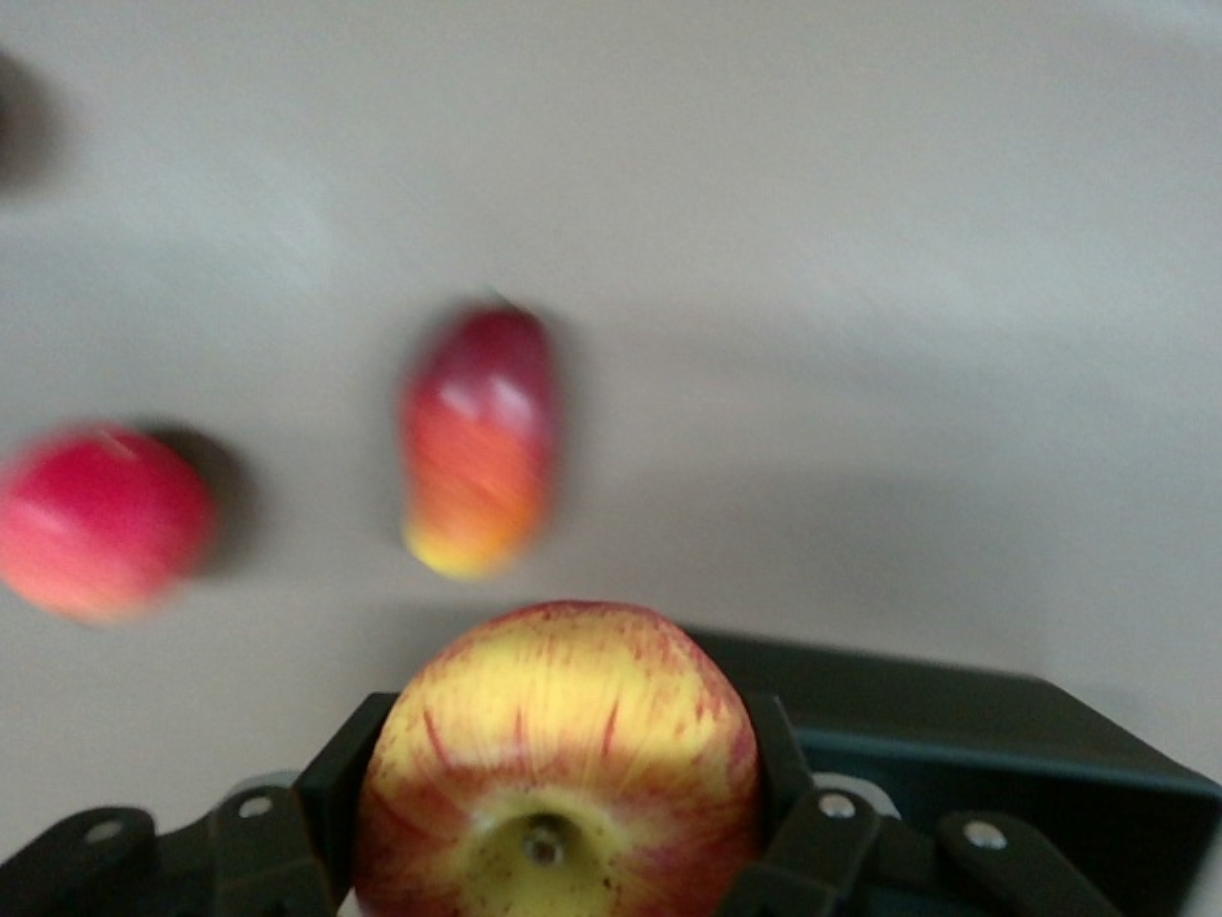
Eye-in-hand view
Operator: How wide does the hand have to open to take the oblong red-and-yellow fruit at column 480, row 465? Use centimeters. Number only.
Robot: 6.5
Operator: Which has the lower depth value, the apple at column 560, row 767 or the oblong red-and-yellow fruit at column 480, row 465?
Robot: apple
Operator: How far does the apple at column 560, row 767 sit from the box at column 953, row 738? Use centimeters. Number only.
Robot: 25.1
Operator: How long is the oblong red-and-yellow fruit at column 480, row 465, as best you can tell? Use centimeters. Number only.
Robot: 11.3
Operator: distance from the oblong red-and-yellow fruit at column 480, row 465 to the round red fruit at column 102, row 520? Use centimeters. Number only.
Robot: 14.8
